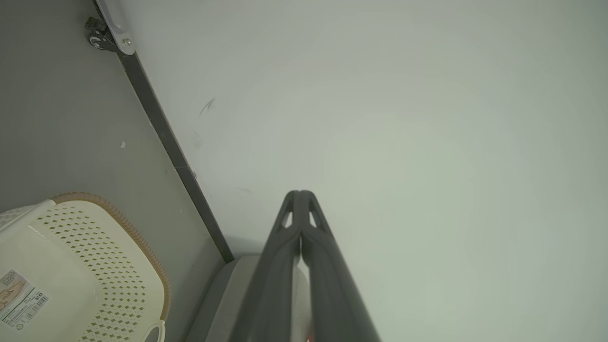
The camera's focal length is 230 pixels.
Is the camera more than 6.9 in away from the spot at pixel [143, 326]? yep
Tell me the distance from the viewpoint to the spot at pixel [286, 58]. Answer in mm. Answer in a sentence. Measured from the camera, the spot at pixel [286, 58] is 474 mm away.
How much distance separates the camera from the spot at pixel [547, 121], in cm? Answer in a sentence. The range from the camera to the spot at pixel [547, 121] is 48.6 cm.
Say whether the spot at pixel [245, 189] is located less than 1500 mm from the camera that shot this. yep
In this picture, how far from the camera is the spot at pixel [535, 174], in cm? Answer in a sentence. Relative to the camera, the spot at pixel [535, 174] sits at a depth of 56.3 cm.
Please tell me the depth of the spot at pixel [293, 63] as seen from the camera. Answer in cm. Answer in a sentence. In this image, the depth of the spot at pixel [293, 63] is roughly 47.9 cm.
